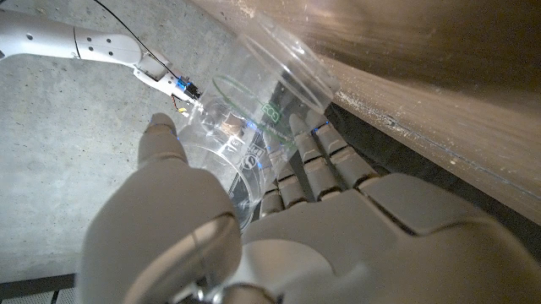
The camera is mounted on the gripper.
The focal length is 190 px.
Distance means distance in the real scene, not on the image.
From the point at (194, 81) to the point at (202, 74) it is 1.9 in.
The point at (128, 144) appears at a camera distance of 36.1 in.
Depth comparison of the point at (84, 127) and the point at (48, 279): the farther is the point at (48, 279).
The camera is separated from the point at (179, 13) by 30.0 in.
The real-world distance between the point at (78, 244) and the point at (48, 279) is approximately 8.6 in.
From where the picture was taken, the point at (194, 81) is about 36.0 in away.
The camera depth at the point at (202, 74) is 36.0 in.
